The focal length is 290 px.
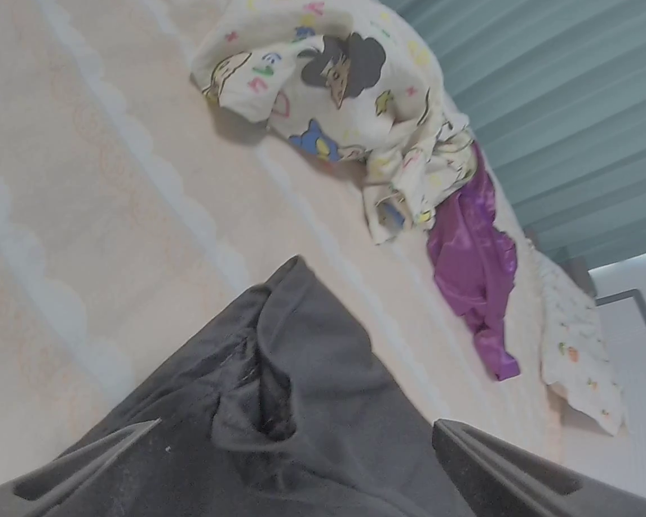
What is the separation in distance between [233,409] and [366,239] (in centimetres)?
17.7

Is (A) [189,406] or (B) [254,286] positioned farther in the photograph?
(B) [254,286]

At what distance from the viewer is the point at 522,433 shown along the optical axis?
43.8 cm

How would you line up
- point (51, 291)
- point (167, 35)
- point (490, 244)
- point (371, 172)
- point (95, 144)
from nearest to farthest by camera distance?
point (51, 291), point (95, 144), point (167, 35), point (371, 172), point (490, 244)

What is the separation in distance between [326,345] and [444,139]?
0.763ft

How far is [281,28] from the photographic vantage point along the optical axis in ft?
0.490

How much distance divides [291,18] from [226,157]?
93mm

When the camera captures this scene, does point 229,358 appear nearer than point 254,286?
Yes

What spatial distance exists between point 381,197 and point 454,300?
0.152 meters

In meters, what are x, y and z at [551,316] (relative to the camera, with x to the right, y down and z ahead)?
(0.732, 0.167, 0.794)

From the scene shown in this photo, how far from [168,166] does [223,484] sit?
15.9cm

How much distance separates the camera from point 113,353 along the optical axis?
96 mm

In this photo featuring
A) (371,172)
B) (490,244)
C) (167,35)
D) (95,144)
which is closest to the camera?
(95,144)

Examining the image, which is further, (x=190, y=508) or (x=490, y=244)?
(x=490, y=244)

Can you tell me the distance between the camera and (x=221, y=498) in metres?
0.097

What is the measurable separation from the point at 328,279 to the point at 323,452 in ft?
0.358

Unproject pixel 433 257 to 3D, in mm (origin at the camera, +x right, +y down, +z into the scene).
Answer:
(127, -2, 327)

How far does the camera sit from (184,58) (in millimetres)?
173

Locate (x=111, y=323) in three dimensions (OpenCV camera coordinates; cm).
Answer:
(-8.6, 2.5, 9.9)

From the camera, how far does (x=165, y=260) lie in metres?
0.126

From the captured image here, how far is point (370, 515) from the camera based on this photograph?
0.142m

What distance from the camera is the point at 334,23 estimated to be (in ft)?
0.481

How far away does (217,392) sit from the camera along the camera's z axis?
0.374 ft
